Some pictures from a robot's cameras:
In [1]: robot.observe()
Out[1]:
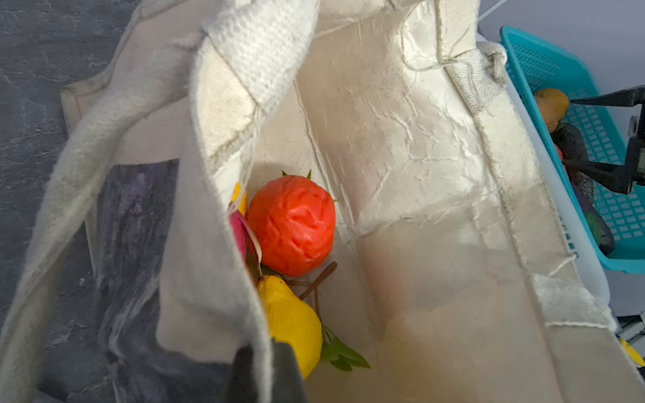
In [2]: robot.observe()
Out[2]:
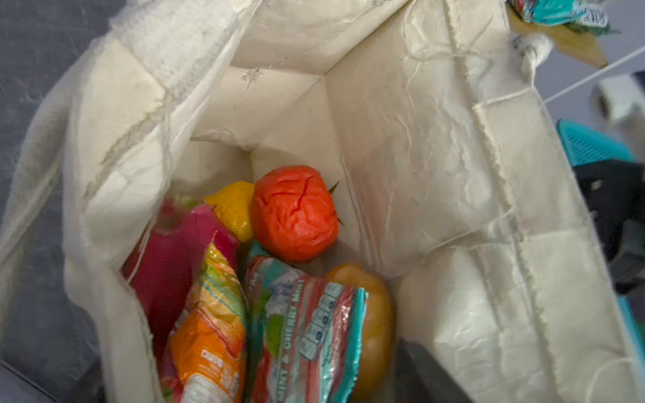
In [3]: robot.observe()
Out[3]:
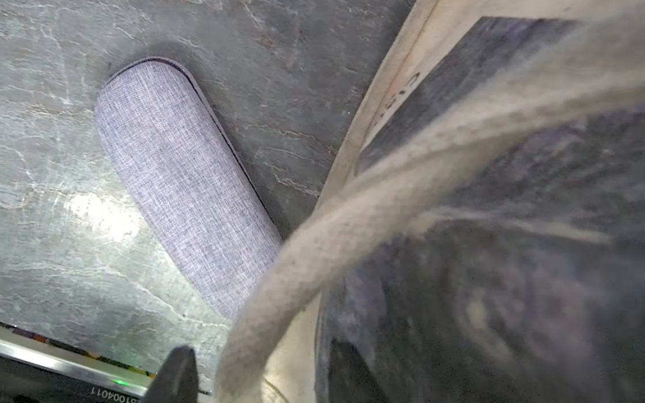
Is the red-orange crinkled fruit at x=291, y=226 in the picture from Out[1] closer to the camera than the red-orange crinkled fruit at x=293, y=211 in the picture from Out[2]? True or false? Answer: false
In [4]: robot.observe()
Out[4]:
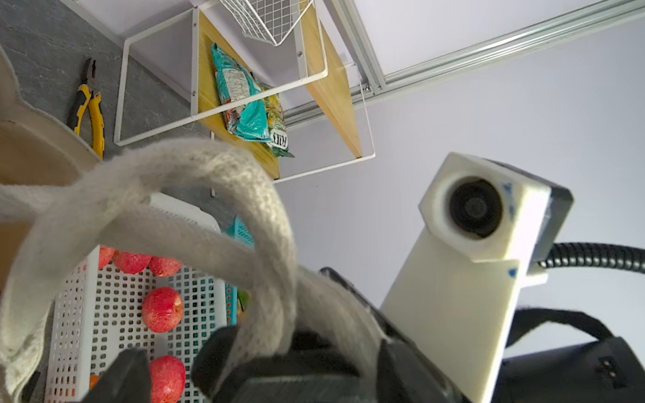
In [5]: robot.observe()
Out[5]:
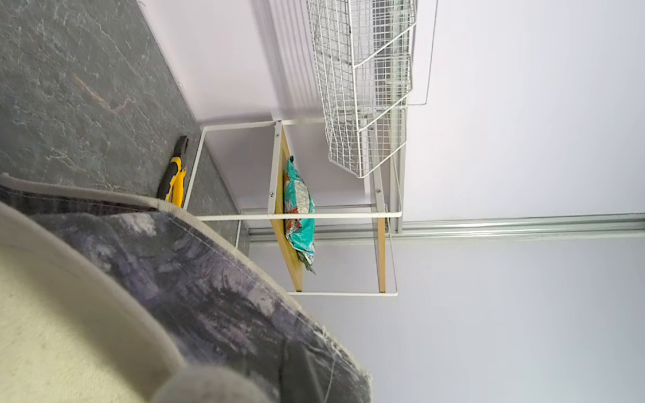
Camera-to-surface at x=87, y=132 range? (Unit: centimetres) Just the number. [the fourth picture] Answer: 52.1
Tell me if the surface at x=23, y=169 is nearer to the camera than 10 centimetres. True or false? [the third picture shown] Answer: false
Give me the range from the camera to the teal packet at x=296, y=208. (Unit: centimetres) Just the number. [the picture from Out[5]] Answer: 69.3
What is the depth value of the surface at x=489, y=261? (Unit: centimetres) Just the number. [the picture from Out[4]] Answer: 15.8
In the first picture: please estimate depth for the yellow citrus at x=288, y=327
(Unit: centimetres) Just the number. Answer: 26.9
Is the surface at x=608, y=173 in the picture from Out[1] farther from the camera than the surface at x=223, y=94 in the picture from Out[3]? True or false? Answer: true
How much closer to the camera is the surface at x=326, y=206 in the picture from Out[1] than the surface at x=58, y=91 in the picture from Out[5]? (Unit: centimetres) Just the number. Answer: 4.9
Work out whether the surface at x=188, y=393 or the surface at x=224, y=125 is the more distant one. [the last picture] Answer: surface at x=224, y=125
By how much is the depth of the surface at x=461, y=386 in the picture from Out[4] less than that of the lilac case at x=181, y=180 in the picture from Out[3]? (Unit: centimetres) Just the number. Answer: 4.9
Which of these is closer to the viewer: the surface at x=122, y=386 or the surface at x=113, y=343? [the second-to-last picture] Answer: surface at x=122, y=386
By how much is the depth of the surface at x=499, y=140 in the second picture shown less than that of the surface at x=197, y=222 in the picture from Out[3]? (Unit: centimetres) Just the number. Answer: 3.2
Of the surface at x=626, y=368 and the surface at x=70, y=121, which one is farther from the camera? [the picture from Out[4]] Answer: surface at x=70, y=121
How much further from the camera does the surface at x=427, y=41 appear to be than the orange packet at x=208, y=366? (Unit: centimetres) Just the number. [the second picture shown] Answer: 3.2
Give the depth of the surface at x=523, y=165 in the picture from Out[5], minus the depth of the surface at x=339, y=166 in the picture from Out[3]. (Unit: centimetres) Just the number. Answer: 61.1
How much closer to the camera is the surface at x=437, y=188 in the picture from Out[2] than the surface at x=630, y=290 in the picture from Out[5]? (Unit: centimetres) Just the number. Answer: 80.0
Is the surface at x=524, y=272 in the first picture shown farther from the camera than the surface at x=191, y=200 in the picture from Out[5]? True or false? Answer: false
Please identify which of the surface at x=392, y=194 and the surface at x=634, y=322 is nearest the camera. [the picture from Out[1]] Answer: surface at x=392, y=194
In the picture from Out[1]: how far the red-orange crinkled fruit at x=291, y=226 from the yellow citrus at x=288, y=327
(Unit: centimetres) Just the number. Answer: 6.4
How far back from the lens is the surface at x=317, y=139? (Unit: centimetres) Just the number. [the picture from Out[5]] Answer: 82.0
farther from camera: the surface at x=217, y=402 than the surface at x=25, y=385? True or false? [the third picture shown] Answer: false
